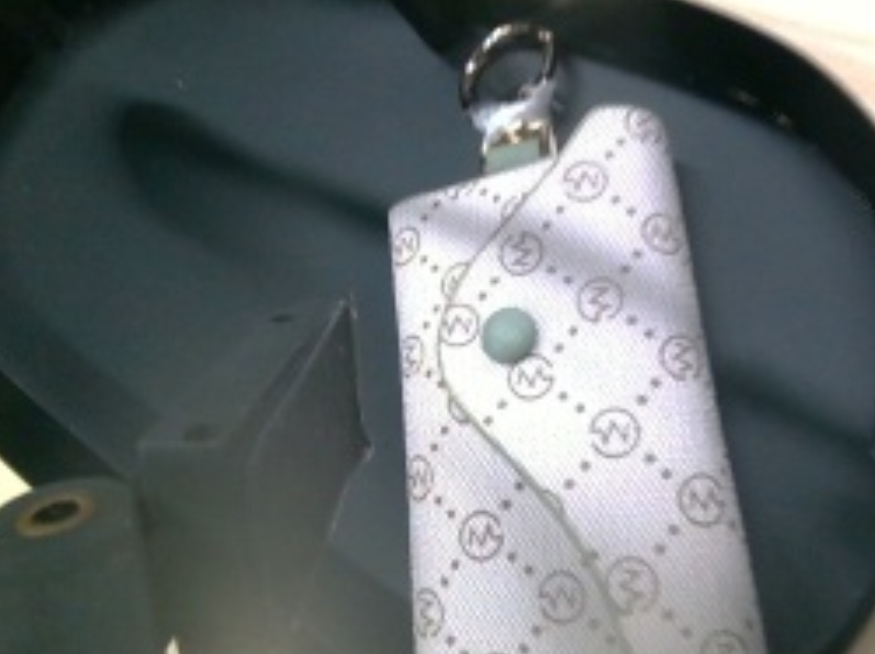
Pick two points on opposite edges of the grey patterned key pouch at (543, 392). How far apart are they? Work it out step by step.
Real size ≈ 5.8 cm
Edge pixels: (403, 401), (711, 383)
Size in pixels = sqrt((711 - 403)^2 + (401 - 383)^2) = 309 px
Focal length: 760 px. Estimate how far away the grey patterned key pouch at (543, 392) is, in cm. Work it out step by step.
Distance = focal length * real size / size in pixels = 760 * 5.8 / 309 = 14.3 cm
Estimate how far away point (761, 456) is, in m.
0.15
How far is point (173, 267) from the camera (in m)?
0.21
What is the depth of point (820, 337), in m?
0.15
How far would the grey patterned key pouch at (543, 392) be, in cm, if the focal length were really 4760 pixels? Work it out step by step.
Distance = focal length * real size / size in pixels = 4760 * 5.8 / 309 = 89.3 cm
